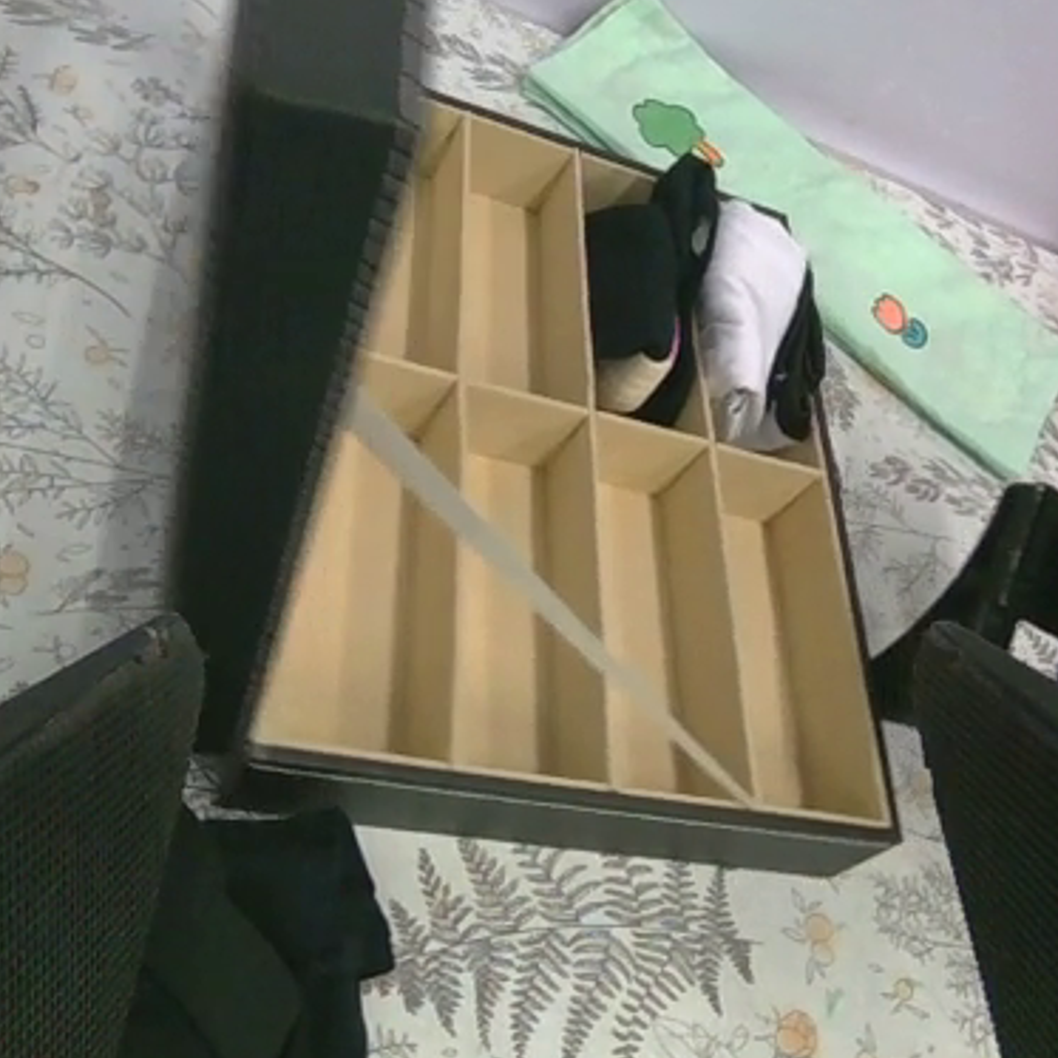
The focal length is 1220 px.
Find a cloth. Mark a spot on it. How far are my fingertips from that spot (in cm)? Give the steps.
Where the fingertips would meet: at (560, 644), depth ≈ 14.9 cm
Cloth: at (977, 364), depth ≈ 72.6 cm
Ahead = object depth - fingertip depth = 72.6 - 14.9 = 57.7 cm
Right of the fingertips ≈ 24.0 cm
Down from the fingertips ≈ -9.4 cm
Total distance = sqrt(ahead^2 + right^2 + down^2) = sqrt(57.7^2 + 24.0^2 + (-9.4)^2) = 63.2 cm
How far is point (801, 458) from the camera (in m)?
0.57
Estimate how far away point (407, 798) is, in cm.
39.9
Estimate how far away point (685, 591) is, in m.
0.52
